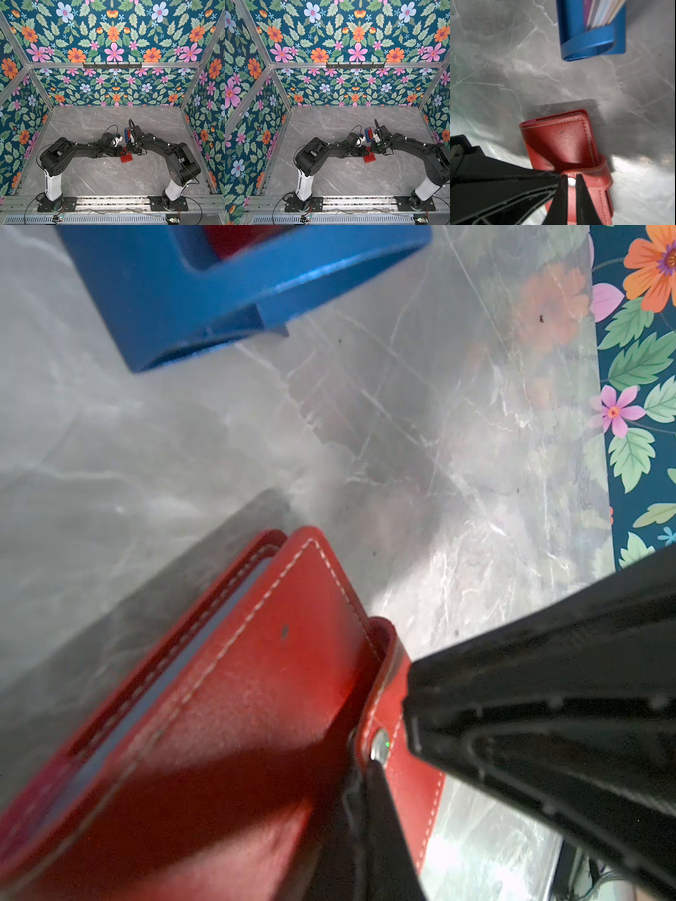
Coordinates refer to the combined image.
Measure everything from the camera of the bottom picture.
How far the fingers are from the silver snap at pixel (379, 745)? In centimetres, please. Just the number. 0.8
